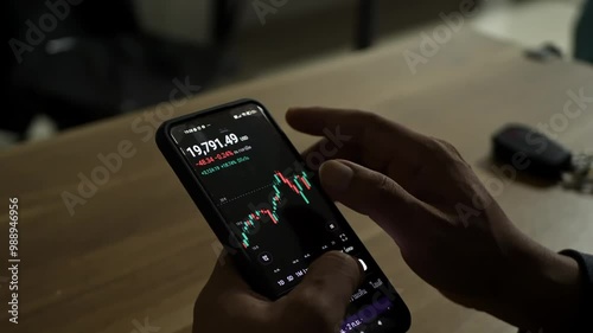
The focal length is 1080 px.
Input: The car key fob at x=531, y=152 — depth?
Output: 87.9 cm
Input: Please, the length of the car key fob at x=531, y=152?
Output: 7.0 cm
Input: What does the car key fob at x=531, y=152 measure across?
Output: 3.3 cm
